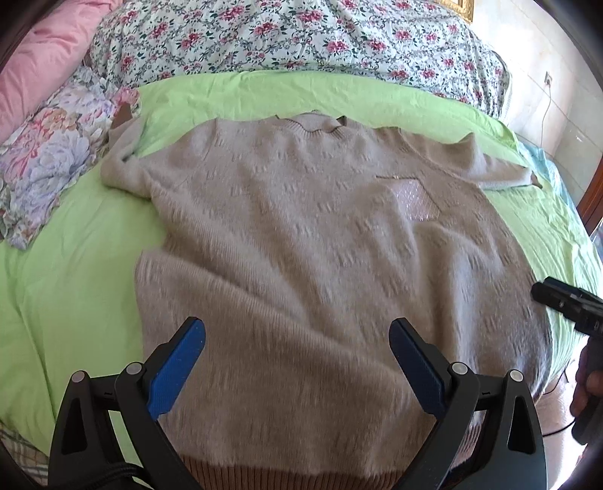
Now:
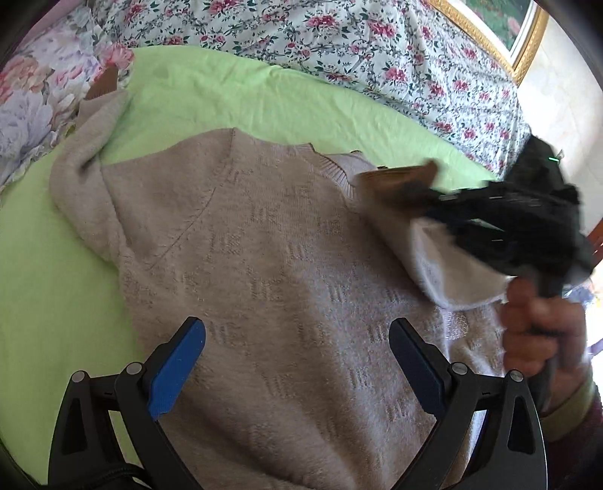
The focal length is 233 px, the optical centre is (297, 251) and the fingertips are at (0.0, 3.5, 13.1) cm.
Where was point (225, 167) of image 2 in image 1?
[214, 139]
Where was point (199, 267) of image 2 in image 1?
[199, 187]
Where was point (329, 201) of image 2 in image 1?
[288, 142]
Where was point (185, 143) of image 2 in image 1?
[187, 134]
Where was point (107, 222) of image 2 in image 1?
[144, 177]
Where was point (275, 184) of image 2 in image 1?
[249, 141]
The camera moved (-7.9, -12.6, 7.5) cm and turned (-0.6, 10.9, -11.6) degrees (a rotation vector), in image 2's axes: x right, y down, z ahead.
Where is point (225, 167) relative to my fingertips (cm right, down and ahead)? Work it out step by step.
Same point in image 1: (214, 139)
Lens distortion: too large to triangulate
Depth ≈ 22.4 cm
Right of the camera ≈ -7.6 cm
Down from the camera ≈ -8.8 cm
Offset = (right, down, depth) − fingertips = (-7.6, -8.8, 22.4) − (0.0, 3.5, 13.1) = (-7.6, -12.3, 9.3) cm
Between the fingers? no
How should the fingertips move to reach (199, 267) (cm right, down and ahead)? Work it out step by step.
Same point in image 1: (199, 187)
Lens distortion: too large to triangulate
Depth ≈ 16.8 cm
Right of the camera ≈ -7.6 cm
Down from the camera ≈ 1.2 cm
Offset = (right, down, depth) − fingertips = (-7.6, 1.2, 16.8) − (0.0, 3.5, 13.1) = (-7.6, -2.3, 3.7) cm
Between the fingers? no
